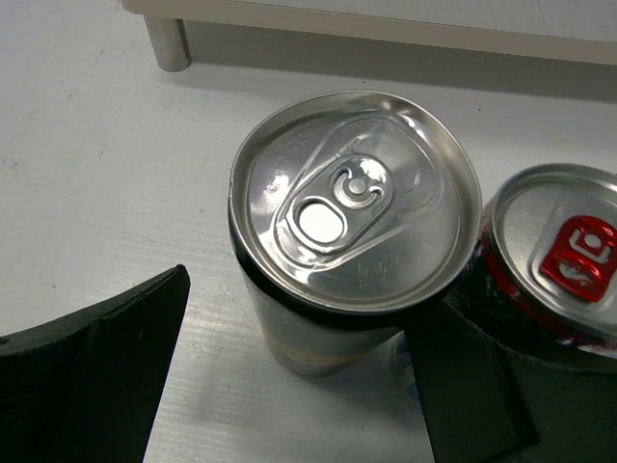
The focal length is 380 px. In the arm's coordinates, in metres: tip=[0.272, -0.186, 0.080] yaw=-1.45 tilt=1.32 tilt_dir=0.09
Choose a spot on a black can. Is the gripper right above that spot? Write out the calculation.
Black can: pixel (354, 207)
Spot straight below the gripper: (292, 278)
Error right in the picture ≈ 0.005 m
Error up in the picture ≈ -0.010 m, after correcting for the viewing angle (in raw pixels, the point is above the landing spot)
Picture right, in the arm's axes = (cos(yaw), sin(yaw)) = (cos(-1.45), sin(-1.45)) = (0.121, -0.993)
Picture up, in the arm's axes = (-sin(yaw), cos(yaw)) = (0.993, 0.121)
Move = error right · picture right + error up · picture up = 0.005 · (0.121, -0.993) + (-0.010) · (0.993, 0.121) = (-0.009, -0.006) m
Goal = tip + move = (0.272, -0.186) + (-0.009, -0.006) = (0.263, -0.192) m
Length of the move = √((-0.009)² + (-0.006)²) = 0.011 m
Lined up (within 0.02 m)? 0.011 < 0.02, so yes
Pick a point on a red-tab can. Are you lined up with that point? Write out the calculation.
Red-tab can: pixel (563, 250)
Spot straight below the gripper: (292, 278)
Error right in the picture ≈ 0.063 m
Error up in the picture ≈ -0.010 m, after correcting for the viewing angle (in raw pixels, the point is above the landing spot)
Picture right, in the arm's axes = (cos(yaw), sin(yaw)) = (cos(-1.45), sin(-1.45)) = (0.121, -0.993)
Picture up, in the arm's axes = (-sin(yaw), cos(yaw)) = (0.993, 0.121)
Move = error right · picture right + error up · picture up = 0.063 · (0.121, -0.993) + (-0.010) · (0.993, 0.121) = (-0.002, -0.064) m
Goal = tip + move = (0.272, -0.186) + (-0.002, -0.064) = (0.270, -0.250) m
Length of the move = √((-0.002)² + (-0.064)²) = 0.064 m
Lined up (within 0.02 m)? 0.064 ≥ 0.02, so no
